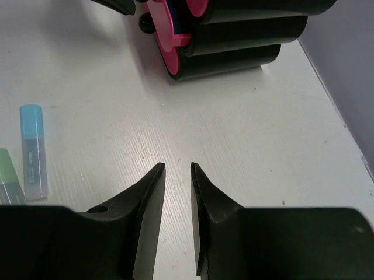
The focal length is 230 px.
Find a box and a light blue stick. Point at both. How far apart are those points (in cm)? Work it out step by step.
Box: at (233, 35), depth: about 30.1 cm
Light blue stick: at (32, 148), depth: about 27.6 cm
Difference across the image: about 29.2 cm
Depth difference = 30.1 - 27.6 = 2.5 cm
Straight-line distance = sqrt(difference across the image^2 + depth difference^2) = sqrt(29.2^2 + 2.5^2) = 29.3 cm
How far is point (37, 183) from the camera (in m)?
0.28
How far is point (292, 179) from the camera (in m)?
0.39
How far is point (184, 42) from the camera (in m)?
0.29
